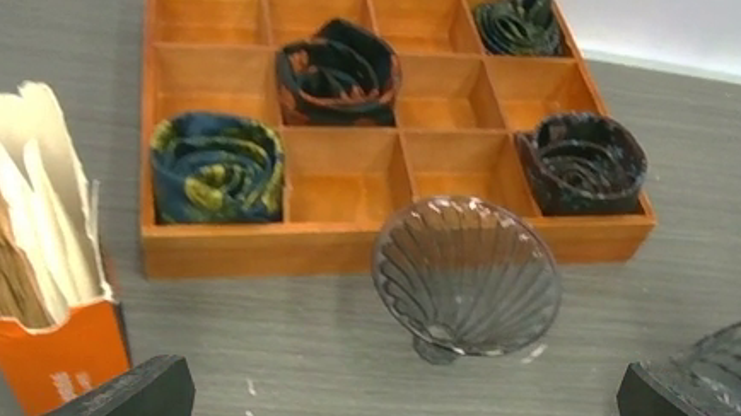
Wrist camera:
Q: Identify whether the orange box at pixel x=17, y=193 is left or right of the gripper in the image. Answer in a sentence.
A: The orange box at pixel x=17, y=193 is positioned to the gripper's left.
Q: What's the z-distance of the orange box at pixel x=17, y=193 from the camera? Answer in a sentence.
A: The z-distance from the camera to the orange box at pixel x=17, y=193 is 35.2cm.
